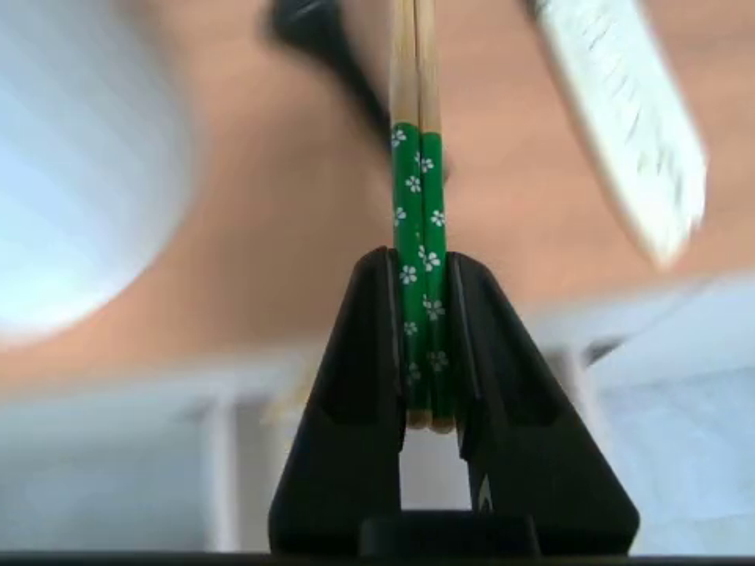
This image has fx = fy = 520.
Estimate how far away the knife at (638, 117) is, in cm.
24.5
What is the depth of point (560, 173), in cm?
23.8
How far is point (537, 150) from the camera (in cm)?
24.6
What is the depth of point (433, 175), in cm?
14.7
